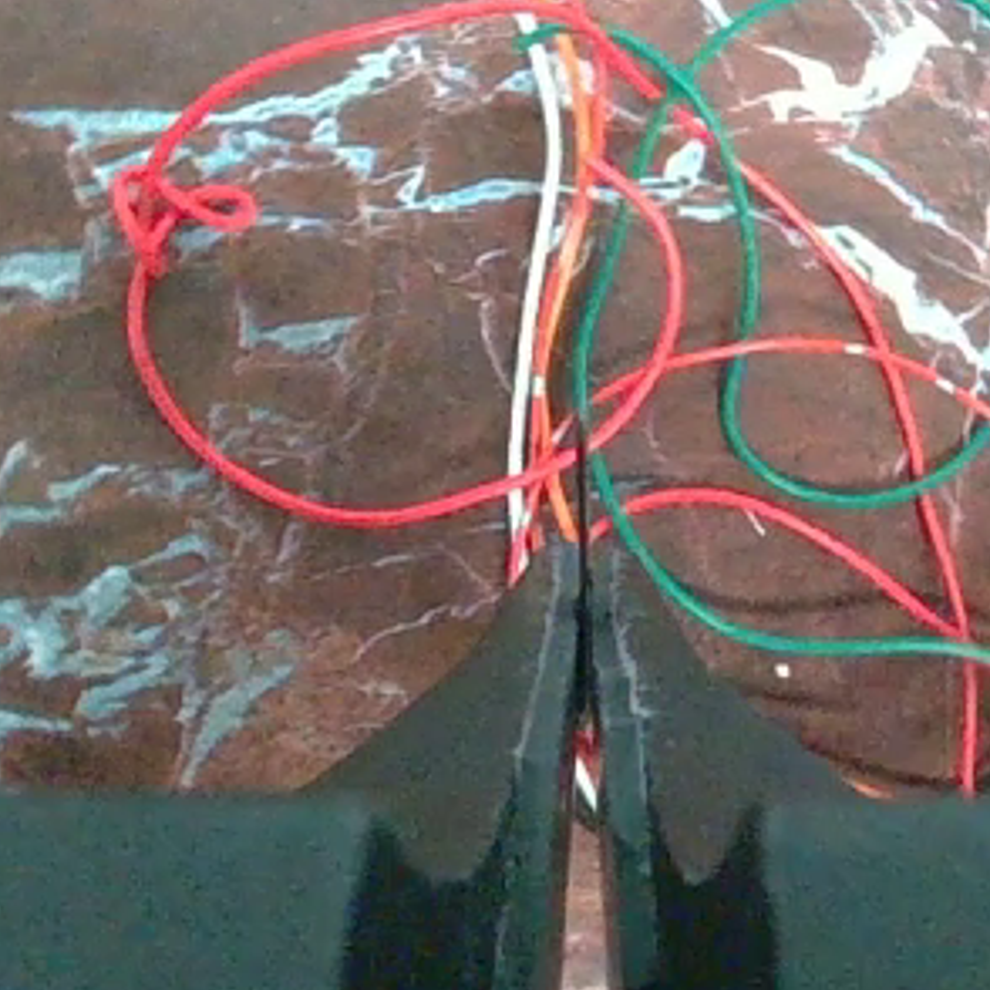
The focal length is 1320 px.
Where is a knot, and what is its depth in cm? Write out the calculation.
Pixel: (156, 207)
Endpoints: (126, 231), (218, 182)
Size in pixels = √((218 − 126)² + (231 − 182)²) = 104 px
Physical size ≈ 1.3 cm
Distance = focal length × physical size ÷ size in pixels = 1320 × 1.3 ÷ 104 = 16.5 cm
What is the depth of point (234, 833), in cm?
3.4
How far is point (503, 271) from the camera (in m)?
0.191
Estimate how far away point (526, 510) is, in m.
0.186
